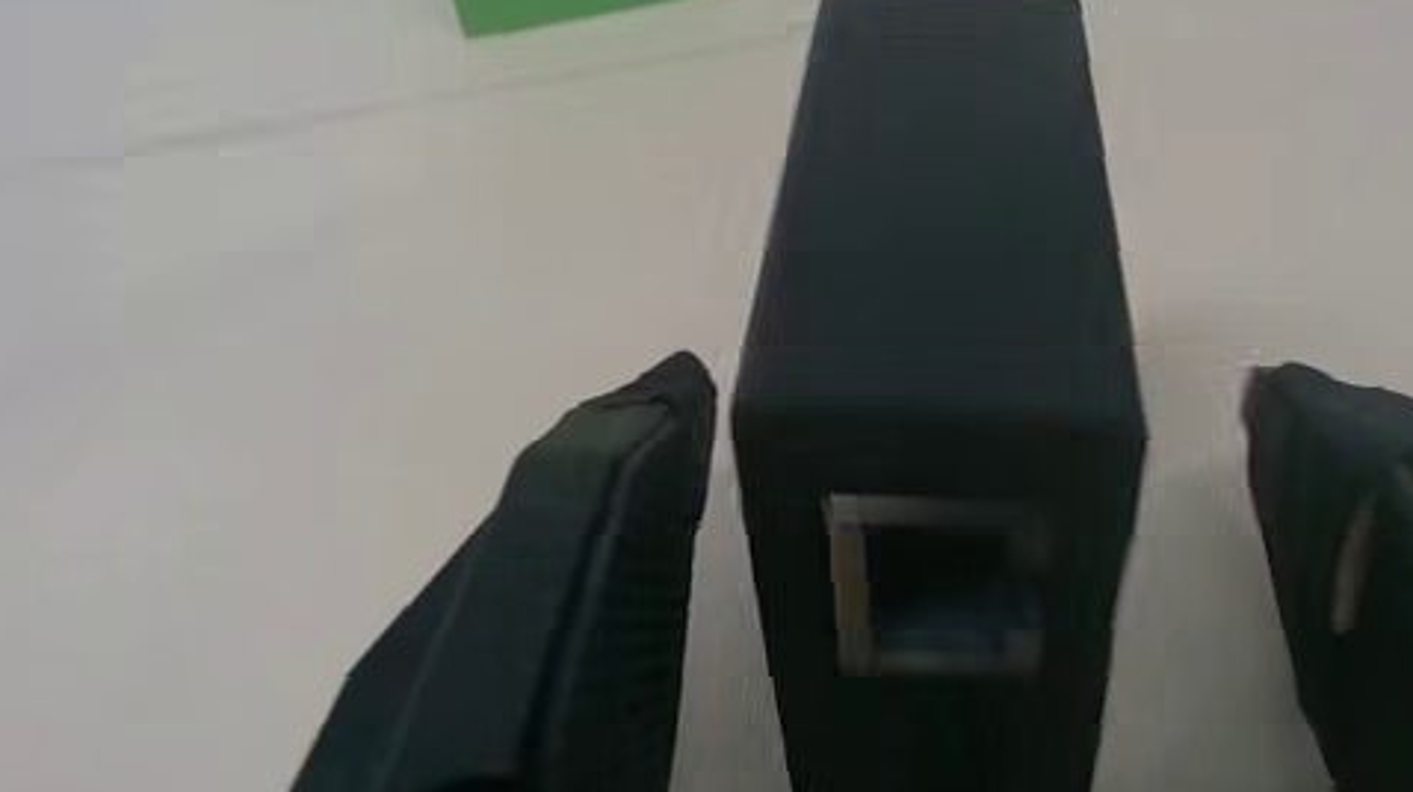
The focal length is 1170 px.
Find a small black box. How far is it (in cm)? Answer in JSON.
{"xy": [935, 418], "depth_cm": 6.7}
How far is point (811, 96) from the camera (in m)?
0.093
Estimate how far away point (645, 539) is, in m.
0.081
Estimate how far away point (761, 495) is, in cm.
7.0
